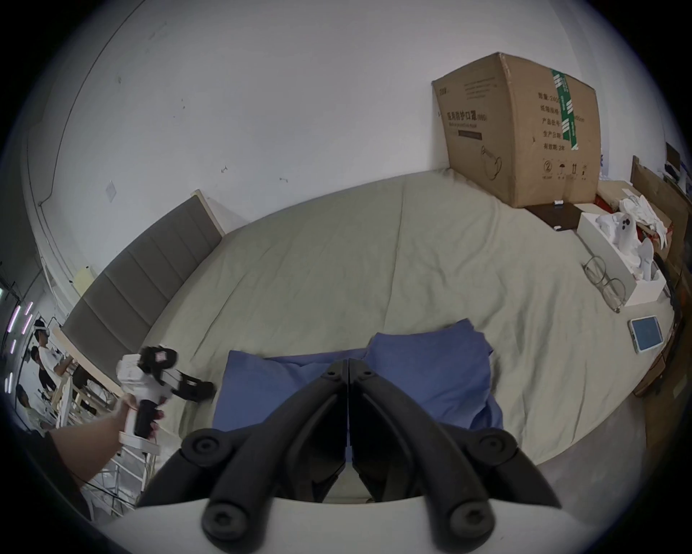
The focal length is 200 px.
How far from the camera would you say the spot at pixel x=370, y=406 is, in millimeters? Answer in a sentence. In this image, the depth of the spot at pixel x=370, y=406 is roughly 70 millimeters.
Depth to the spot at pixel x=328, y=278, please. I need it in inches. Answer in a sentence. Seen from the camera, the spot at pixel x=328, y=278 lies at a depth of 19.1 inches.
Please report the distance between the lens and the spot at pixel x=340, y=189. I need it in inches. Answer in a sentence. Looking through the camera, the spot at pixel x=340, y=189 is about 42.8 inches away.
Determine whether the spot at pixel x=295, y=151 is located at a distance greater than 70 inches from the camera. no
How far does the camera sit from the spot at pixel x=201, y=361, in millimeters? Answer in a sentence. The estimated depth of the spot at pixel x=201, y=361 from the camera is 395 millimeters.
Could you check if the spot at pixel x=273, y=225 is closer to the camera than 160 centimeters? yes
